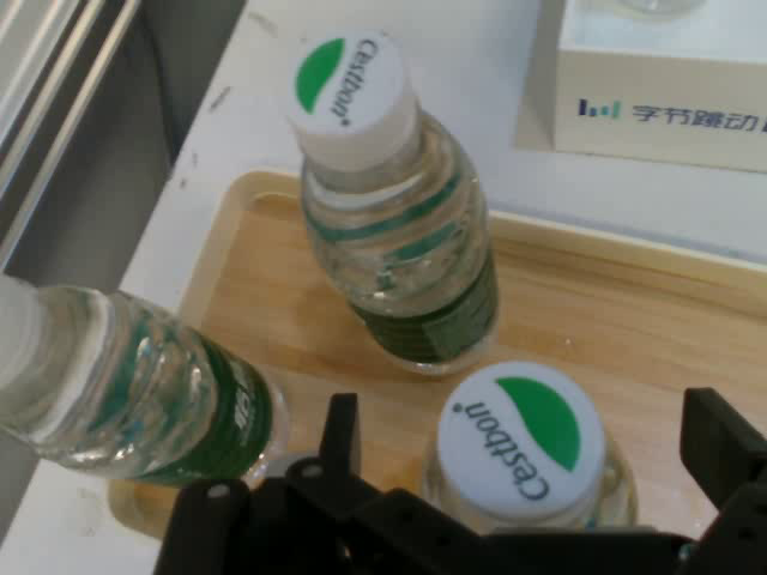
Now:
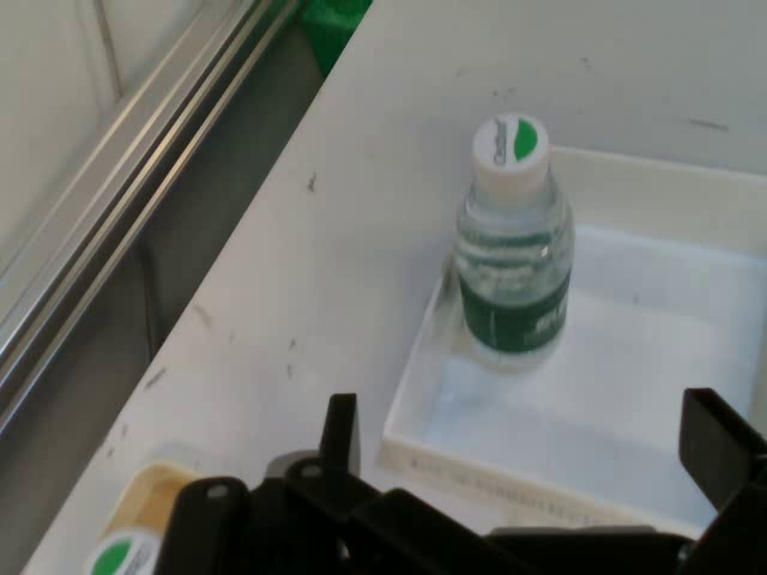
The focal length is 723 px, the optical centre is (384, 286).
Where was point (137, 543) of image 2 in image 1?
[353, 48]
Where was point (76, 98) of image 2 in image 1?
out of view
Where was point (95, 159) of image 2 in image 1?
out of view
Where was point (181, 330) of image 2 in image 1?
[239, 42]
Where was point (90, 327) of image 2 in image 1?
[103, 120]
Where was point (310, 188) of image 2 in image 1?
out of view
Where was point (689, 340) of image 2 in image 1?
out of view
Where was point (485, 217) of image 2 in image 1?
out of view
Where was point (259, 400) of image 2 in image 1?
hidden
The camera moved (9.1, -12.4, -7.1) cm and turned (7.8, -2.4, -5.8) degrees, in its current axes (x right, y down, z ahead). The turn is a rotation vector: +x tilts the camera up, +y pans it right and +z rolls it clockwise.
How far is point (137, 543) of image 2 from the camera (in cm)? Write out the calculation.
Match in image 1: (353, 48)
Lens distortion: small
Without the rotation = (353, 48) rotated by (-7.8, 2.4, 5.8) degrees = (402, 153)
Parallax in y = 153 - 543 = -390 px
Pixels from centre = 153 - 286 = -133 px
Depth = (focal length * move down - pixels from centre * move ahead) / parallax = (723 * (-12.4) - (-133) * (-7.1)) / (-390) = (-8965.2 - 944.3) / (-390) = -9909.5 / (-390) = 25.4 cm
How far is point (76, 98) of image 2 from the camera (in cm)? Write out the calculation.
Match in image 1: out of view, so can't triangulate
Depth by eye ~ 65.5 cm
